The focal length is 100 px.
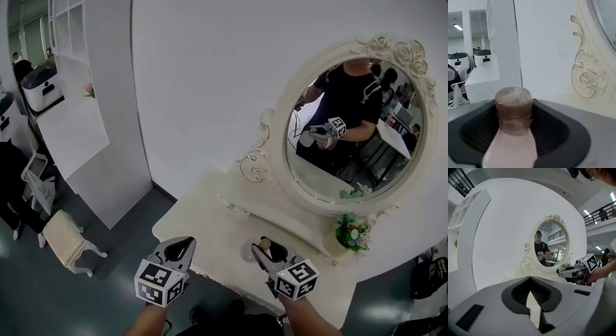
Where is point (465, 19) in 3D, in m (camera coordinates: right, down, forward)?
(-1.864, -1.722, 2.069)

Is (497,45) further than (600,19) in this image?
Yes

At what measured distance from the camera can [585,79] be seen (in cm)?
35.6

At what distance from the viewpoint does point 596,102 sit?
35.1cm

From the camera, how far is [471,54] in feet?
8.191

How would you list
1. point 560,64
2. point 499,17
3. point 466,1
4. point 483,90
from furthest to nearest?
point 466,1
point 483,90
point 499,17
point 560,64

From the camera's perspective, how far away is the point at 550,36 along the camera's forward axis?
0.494 meters

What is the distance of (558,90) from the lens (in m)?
0.558

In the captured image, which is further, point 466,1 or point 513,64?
point 466,1

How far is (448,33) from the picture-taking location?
326.4cm

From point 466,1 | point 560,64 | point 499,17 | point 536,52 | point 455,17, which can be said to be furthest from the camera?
point 455,17

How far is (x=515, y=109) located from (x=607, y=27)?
34.0cm

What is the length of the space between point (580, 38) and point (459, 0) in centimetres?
340.7

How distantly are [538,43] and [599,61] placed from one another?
0.424 meters

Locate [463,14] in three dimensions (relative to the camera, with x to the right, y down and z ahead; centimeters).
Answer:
(-194.0, -184.7, 198.1)

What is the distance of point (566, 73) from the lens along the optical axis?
18.38 inches

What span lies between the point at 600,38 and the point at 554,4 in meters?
0.286

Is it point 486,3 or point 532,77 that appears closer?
point 532,77

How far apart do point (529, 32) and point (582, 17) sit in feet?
1.654

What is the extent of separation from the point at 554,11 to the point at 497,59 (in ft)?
2.436

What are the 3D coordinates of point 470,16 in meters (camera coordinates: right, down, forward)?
(-1.966, -2.059, 2.372)

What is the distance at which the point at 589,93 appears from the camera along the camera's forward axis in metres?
0.362

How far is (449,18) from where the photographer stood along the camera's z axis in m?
2.156
